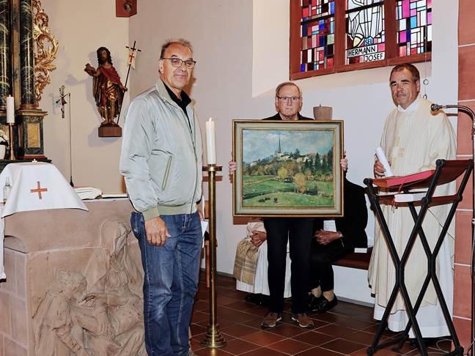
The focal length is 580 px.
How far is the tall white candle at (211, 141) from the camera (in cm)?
414.8
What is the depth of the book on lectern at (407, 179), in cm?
348.0
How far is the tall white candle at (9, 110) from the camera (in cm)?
705.1
